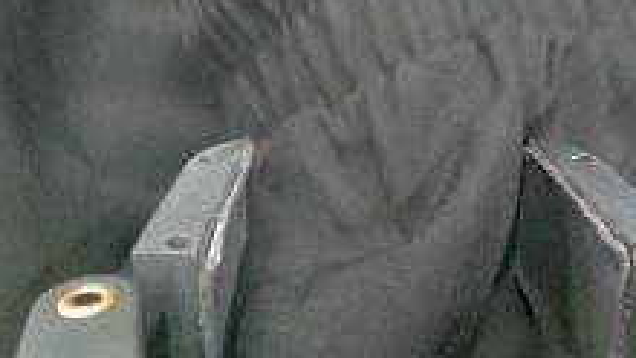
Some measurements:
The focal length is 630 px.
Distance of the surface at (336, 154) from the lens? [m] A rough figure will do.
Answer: 0.11 metres
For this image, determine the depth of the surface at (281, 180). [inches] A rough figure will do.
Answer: 4 inches
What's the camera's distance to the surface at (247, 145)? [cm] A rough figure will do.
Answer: 10 centimetres
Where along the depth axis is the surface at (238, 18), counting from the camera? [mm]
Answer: 124 millimetres
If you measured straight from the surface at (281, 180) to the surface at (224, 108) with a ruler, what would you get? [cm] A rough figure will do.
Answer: 3 centimetres
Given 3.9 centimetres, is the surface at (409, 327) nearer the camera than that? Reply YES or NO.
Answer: NO
